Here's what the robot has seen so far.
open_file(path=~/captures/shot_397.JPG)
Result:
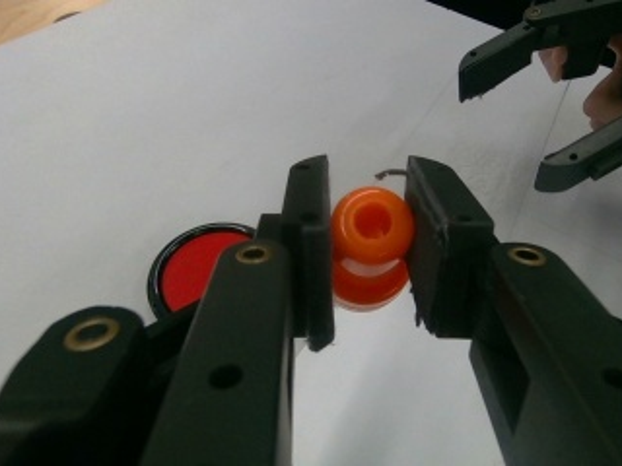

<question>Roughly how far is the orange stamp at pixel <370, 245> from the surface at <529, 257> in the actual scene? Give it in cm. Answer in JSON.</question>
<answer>{"answer_cm": 3.6}</answer>
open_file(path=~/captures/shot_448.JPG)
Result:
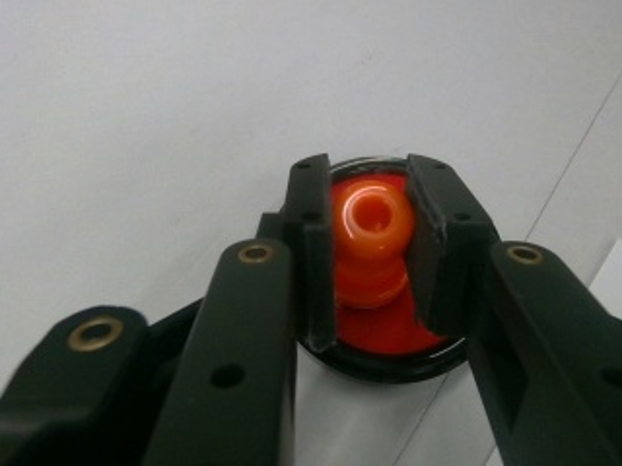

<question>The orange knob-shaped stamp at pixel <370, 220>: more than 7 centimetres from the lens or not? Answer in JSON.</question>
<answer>{"answer": true}</answer>
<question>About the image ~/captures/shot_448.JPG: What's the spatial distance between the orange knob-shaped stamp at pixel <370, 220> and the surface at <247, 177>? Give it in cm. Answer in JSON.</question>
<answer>{"answer_cm": 5.8}</answer>
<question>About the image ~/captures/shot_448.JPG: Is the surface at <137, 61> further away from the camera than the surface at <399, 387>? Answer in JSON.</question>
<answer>{"answer": true}</answer>
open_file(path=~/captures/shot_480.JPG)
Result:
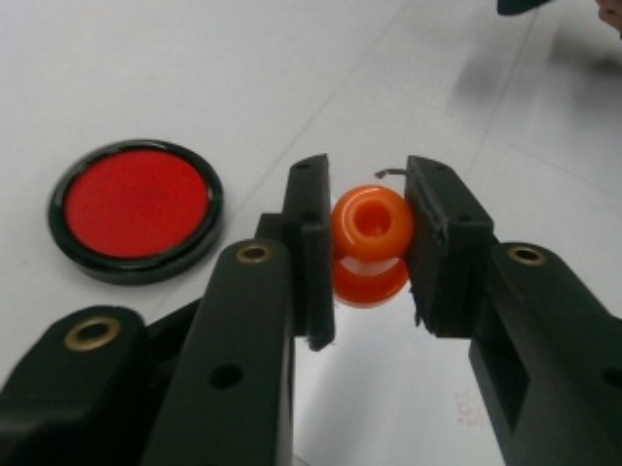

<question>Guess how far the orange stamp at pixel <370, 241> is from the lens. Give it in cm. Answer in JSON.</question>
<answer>{"answer_cm": 9.5}</answer>
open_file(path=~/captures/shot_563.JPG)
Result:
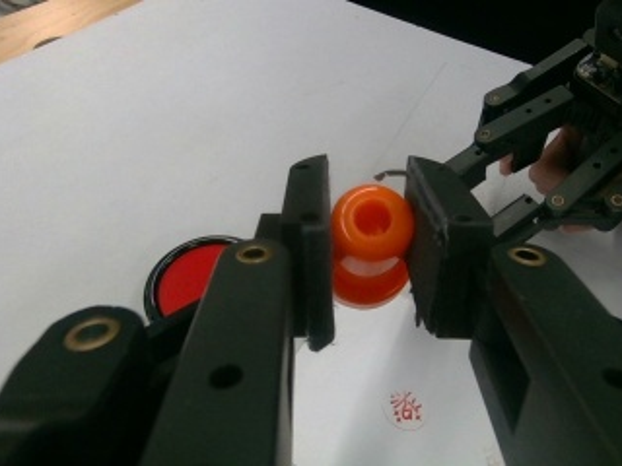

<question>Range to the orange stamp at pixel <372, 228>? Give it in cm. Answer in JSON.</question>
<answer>{"answer_cm": 10.0}</answer>
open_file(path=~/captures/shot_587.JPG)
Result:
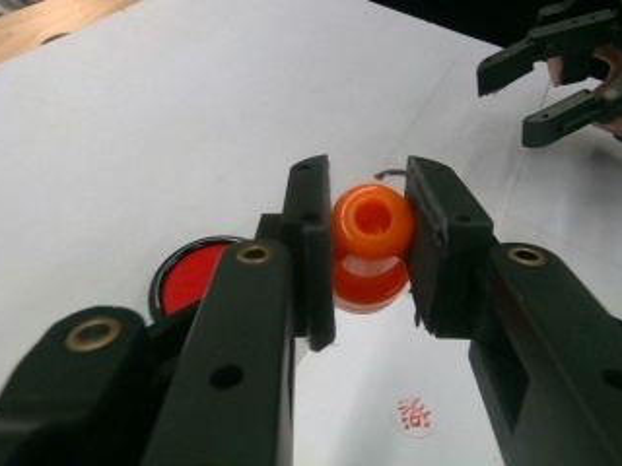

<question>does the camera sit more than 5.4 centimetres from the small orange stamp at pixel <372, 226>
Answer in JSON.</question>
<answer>{"answer": true}</answer>
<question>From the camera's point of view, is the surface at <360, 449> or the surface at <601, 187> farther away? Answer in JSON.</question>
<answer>{"answer": "surface at <601, 187>"}</answer>
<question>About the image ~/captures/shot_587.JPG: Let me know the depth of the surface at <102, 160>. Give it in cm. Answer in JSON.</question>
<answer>{"answer_cm": 28.3}</answer>
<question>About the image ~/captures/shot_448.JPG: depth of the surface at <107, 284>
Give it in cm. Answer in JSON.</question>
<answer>{"answer_cm": 12.9}</answer>
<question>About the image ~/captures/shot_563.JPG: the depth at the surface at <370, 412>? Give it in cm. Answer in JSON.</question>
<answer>{"answer_cm": 20.0}</answer>
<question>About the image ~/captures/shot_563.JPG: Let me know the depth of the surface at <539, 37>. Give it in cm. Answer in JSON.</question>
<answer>{"answer_cm": 47.2}</answer>
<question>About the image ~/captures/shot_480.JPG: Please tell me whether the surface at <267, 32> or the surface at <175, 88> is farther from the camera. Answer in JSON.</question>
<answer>{"answer": "surface at <267, 32>"}</answer>
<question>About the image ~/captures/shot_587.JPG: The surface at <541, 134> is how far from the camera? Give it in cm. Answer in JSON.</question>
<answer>{"answer_cm": 23.1}</answer>
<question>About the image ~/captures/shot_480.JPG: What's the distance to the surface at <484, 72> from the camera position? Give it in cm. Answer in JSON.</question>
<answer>{"answer_cm": 28.5}</answer>
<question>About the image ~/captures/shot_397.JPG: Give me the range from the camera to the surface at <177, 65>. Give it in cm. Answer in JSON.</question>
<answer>{"answer_cm": 33.6}</answer>
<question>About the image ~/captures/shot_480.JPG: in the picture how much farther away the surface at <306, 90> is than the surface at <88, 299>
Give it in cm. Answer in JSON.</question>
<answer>{"answer_cm": 8.1}</answer>
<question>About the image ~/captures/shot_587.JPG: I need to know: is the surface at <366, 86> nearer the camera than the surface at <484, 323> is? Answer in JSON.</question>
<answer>{"answer": false}</answer>
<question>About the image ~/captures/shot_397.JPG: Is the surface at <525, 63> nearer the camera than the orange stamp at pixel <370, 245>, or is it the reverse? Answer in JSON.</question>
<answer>{"answer": "orange stamp at pixel <370, 245>"}</answer>
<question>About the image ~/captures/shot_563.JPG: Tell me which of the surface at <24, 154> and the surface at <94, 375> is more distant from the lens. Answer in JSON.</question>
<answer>{"answer": "surface at <24, 154>"}</answer>
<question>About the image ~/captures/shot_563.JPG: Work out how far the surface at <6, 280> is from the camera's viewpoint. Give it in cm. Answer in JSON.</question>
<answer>{"answer_cm": 22.7}</answer>
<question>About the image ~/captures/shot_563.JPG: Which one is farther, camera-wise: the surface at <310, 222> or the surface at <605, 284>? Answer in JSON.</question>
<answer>{"answer": "surface at <605, 284>"}</answer>
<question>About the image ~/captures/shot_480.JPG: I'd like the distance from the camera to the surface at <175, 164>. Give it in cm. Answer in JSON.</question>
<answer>{"answer_cm": 19.5}</answer>
